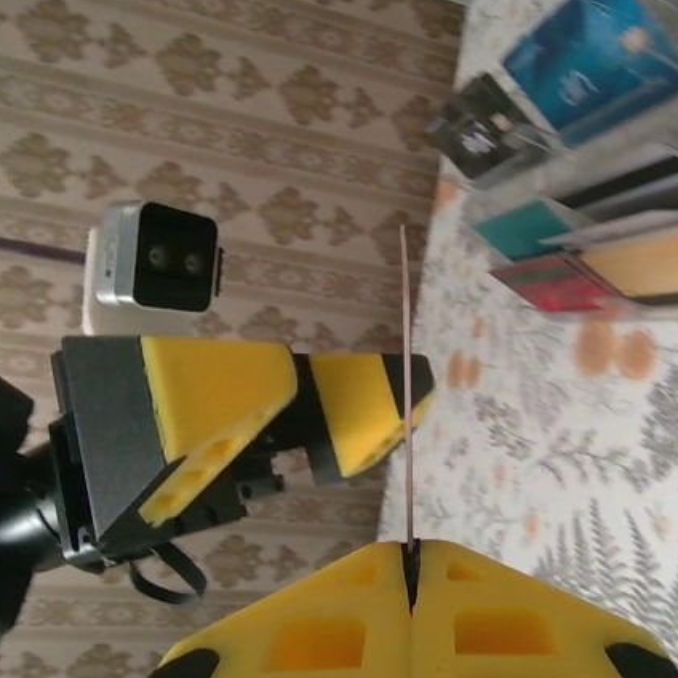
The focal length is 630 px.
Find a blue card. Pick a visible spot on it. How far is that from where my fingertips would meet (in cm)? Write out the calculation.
Where the fingertips would meet: at (410, 574), depth ~ 9.3 cm
Blue card: at (598, 64), depth ~ 25.4 cm
Ahead = object depth - fingertip depth = 25.4 - 9.3 = 16.1 cm
Right of the fingertips ~ 7.9 cm
Down from the fingertips ~ -14.7 cm
Distance = sqrt(ahead**2 + right**2 + down**2) = sqrt(16.1**2 + 7.9**2 + (-14.7)**2) = 23.2 cm
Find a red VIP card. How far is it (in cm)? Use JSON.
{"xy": [555, 282], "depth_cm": 36.2}
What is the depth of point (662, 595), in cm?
30.0
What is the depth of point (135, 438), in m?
0.165
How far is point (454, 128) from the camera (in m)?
0.366
